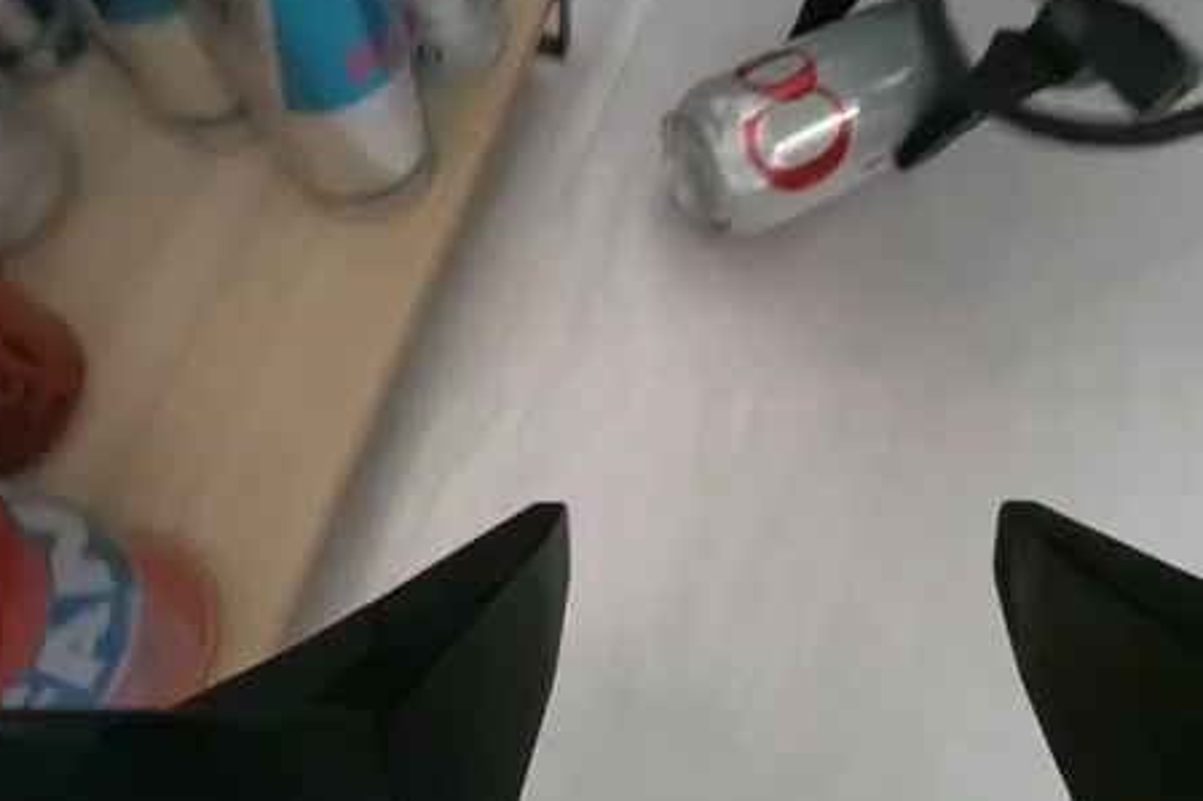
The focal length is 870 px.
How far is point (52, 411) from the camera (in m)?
0.264
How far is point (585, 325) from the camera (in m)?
0.361
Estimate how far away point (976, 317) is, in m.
0.387
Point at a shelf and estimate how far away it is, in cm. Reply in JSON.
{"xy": [234, 336], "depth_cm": 29.2}
